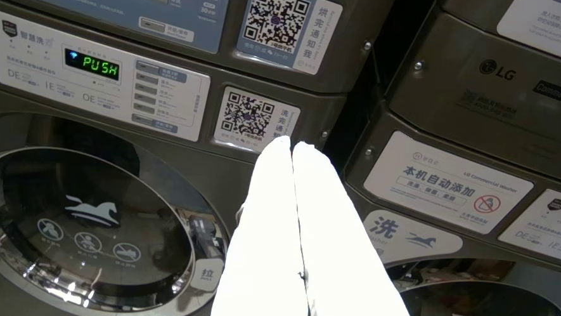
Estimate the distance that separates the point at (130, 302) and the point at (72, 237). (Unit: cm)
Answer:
20.6
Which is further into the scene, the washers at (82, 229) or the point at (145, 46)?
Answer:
washers at (82, 229)
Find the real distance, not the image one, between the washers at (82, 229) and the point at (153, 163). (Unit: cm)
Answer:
25.0
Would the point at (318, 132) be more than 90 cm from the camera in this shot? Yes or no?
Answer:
no
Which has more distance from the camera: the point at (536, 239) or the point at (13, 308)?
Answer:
point at (13, 308)
